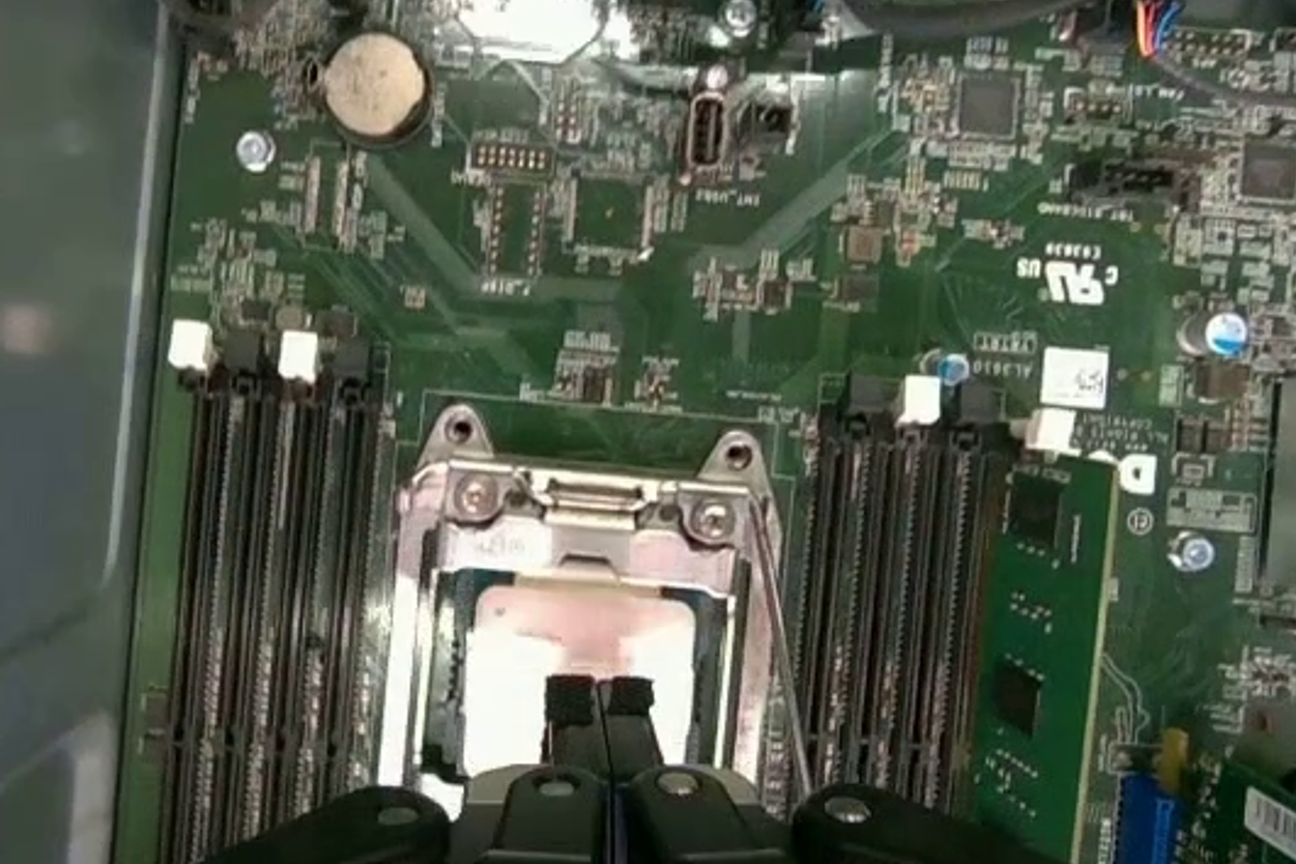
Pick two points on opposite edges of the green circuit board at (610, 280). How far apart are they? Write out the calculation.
True span ≈ 23.2 cm
Edges: (181, 131), (1266, 510)
Apparent span = √((1266 - 181)² + (510 - 131)²) = 1149 px
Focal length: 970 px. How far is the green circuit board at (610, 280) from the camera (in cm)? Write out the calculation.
Depth = focal length × true span / apparent span = 970 × 23.2 / 1149 = 19.6 cm
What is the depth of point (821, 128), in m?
0.194
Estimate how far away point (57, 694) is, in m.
0.172
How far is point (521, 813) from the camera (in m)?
0.107
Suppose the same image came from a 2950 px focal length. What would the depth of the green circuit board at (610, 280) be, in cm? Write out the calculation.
Depth = focal length × true span / apparent span = 2950 × 23.2 / 1149 = 59.6 cm
